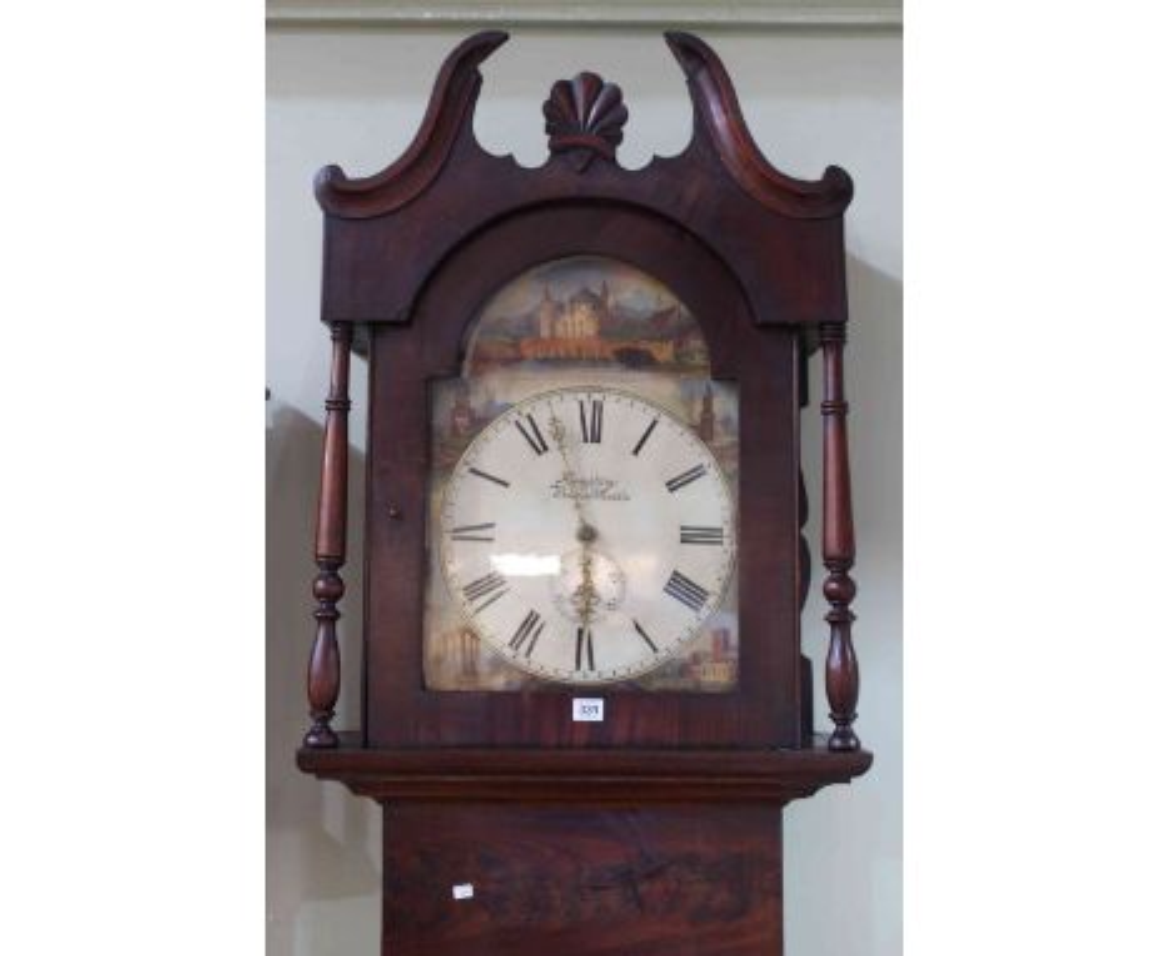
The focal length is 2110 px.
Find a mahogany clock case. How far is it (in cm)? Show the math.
Position in the image: (746, 329)
Edges: (581, 73), (596, 744)
Size in pixels = sqrt((596 - 581)^2 + (744 - 73)^2) = 671 px
Physical size: about 74.8 cm
Depth = focal length * physical size / size in pixels = 2110 * 74.8 / 671 = 235.2 cm
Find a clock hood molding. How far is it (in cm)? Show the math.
Position in the image: (576, 176)
Edges: (316, 191), (851, 191)
Size in pixels = 851 - 316 = 535 px
Physical size: about 59.9 cm
Depth = focal length * physical size / size in pixels = 2110 * 59.9 / 535 = 236.2 cm
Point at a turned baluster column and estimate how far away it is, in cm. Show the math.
Position in the image: (836, 549)
Edges: (831, 324), (841, 749)
Size in pixels = sqrt((841 - 831)^2 + (749 - 324)^2) = 425 px
Physical size: about 46.7 cm
Depth = focal length * physical size / size in pixels = 2110 * 46.7 / 425 = 231.9 cm
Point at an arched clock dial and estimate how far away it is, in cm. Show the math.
Position in the image: (586, 534)
Edges: (446, 581), (726, 486)
Size in pixels = sqrt((726 - 446)^2 + (581 - 486)^2) = 296 px
Physical size: about 32.8 cm
Depth = focal length * physical size / size in pixels = 2110 * 32.8 / 296 = 233.8 cm
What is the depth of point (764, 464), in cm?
233.9
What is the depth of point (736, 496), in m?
2.340
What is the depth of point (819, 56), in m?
2.716
